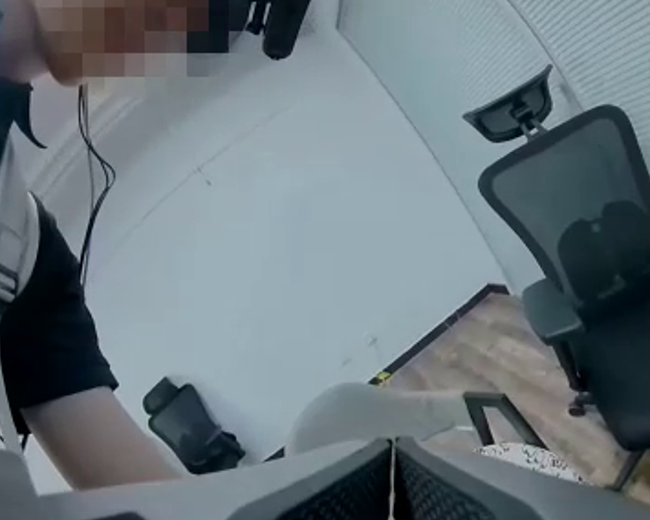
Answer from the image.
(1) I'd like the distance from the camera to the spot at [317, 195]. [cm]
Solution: 206.6 cm.
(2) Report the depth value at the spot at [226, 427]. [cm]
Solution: 202.7 cm.
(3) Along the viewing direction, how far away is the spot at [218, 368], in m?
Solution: 2.053 m.
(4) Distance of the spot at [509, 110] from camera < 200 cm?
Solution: Yes.
